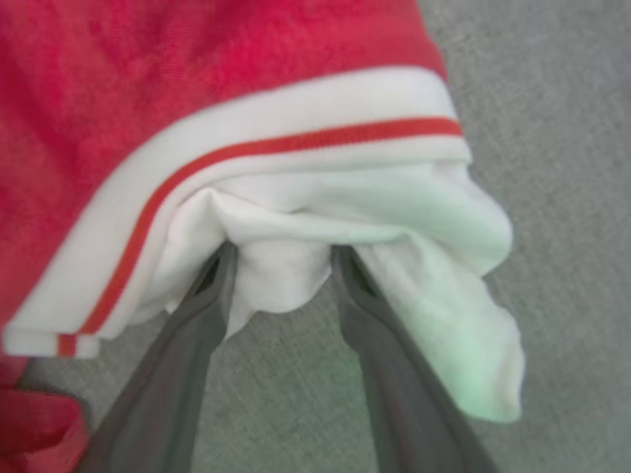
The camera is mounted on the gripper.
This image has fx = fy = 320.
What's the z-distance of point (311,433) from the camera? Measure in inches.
The depth is 3.9in.
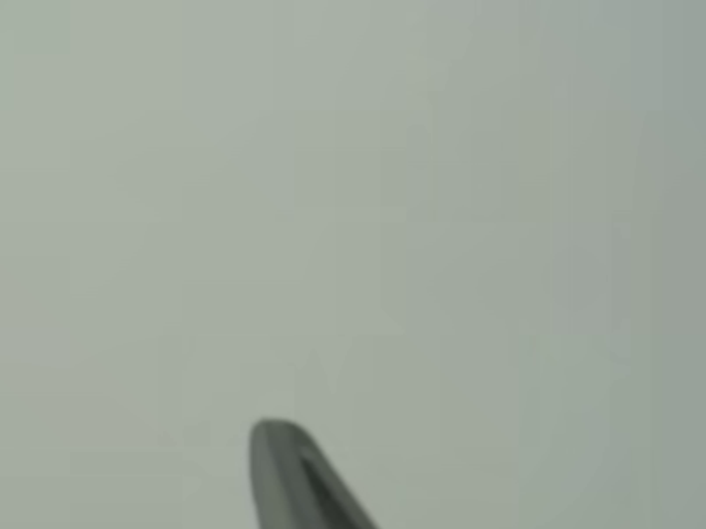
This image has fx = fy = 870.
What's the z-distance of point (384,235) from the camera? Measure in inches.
The depth is 24.1in.
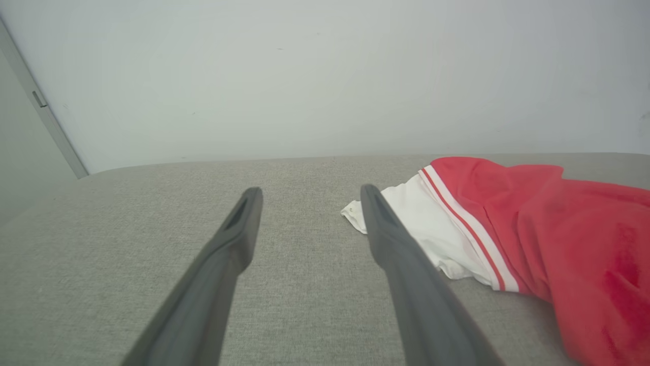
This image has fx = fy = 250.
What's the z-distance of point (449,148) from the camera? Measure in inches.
The depth is 23.5in.
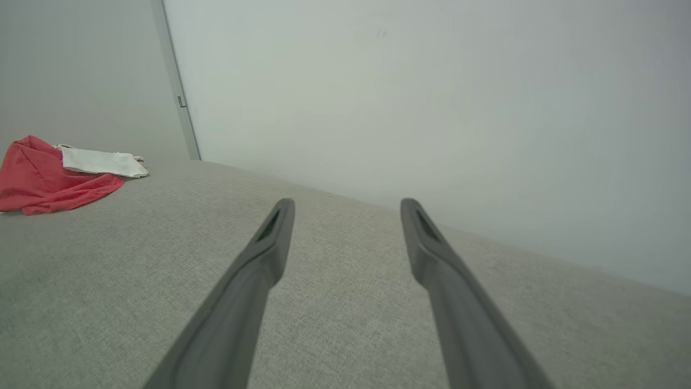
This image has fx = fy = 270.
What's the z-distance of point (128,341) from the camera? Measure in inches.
The depth is 7.4in.
